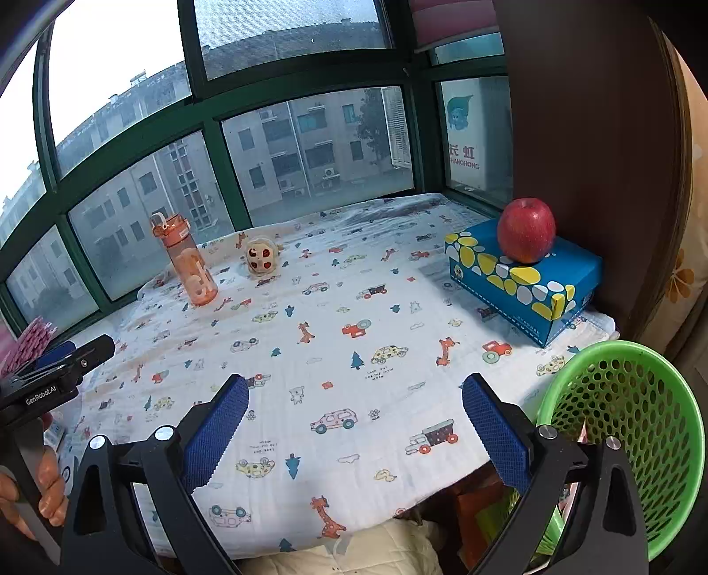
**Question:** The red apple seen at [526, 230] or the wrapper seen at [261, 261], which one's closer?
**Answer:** Going with the red apple.

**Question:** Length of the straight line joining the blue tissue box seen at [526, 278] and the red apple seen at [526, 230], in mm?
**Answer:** 60 mm

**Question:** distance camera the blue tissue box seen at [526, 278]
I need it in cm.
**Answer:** I'd say 28.5 cm.

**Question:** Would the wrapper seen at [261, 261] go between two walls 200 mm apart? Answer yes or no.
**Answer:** Yes

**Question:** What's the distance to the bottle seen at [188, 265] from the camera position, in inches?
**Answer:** That's 20.2 in.

